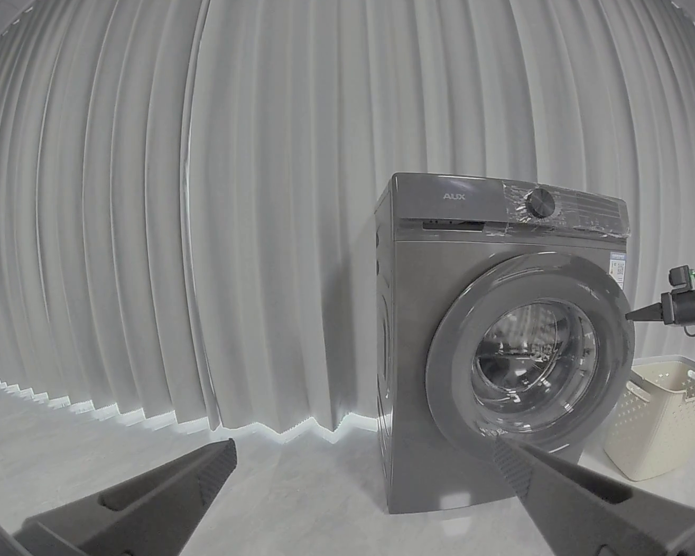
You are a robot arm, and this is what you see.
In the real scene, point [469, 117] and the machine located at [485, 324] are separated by 816 millimetres, point to point.
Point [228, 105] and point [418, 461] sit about 1239 millimetres from each other.
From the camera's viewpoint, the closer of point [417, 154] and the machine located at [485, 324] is the machine located at [485, 324].
